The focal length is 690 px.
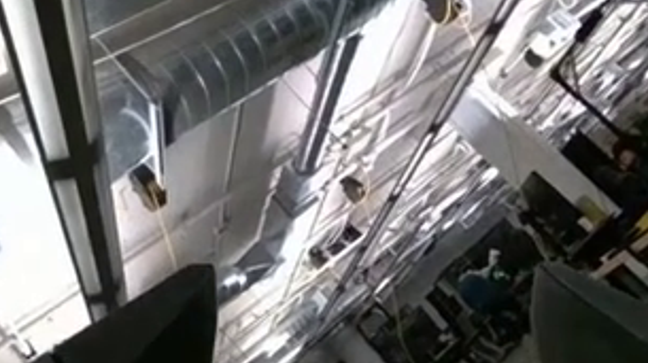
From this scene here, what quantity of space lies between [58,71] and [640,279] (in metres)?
3.149

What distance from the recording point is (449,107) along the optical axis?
5.311 m

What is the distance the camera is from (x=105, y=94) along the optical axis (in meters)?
2.943

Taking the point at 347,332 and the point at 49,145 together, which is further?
the point at 347,332

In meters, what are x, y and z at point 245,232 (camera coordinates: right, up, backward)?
(-0.626, -0.402, -5.488)

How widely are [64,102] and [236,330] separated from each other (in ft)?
13.082

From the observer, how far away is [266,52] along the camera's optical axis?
3300 mm

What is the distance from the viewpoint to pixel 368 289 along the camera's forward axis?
5.897m

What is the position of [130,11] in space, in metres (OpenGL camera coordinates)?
(-0.624, 0.549, -2.213)

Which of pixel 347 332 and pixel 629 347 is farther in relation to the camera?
pixel 347 332

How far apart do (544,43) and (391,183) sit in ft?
5.253

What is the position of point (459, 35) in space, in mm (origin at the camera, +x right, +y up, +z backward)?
(1021, 1105, -5196)

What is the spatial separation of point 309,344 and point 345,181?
4.632 ft

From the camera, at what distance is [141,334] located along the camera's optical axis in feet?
0.255

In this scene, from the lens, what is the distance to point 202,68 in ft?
10.299

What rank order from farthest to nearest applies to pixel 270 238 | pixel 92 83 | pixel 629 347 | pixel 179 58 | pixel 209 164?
pixel 270 238 → pixel 209 164 → pixel 179 58 → pixel 92 83 → pixel 629 347

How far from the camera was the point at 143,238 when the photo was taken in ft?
14.759

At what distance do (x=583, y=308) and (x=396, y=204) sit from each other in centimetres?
562.1

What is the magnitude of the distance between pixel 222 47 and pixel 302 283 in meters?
3.022

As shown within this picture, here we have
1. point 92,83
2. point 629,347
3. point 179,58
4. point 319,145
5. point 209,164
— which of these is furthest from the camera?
point 319,145

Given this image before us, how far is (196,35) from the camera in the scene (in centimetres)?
317.2

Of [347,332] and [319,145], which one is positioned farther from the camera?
[347,332]

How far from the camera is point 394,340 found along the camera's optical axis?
5.789 metres
